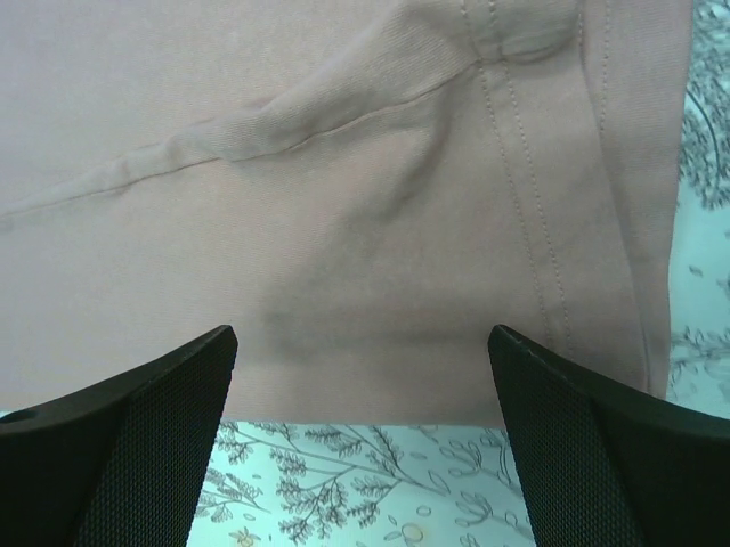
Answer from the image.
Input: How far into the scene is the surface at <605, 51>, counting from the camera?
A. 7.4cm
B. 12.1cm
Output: B
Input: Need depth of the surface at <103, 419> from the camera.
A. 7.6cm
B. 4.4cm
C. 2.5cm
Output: A
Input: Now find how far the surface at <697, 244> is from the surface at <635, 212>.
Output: 1.9cm
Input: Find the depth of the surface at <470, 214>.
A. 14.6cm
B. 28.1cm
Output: A
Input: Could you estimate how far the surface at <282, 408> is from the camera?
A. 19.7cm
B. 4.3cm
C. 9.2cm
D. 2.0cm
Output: A
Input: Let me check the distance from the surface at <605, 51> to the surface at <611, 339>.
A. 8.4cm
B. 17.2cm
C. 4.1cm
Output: A
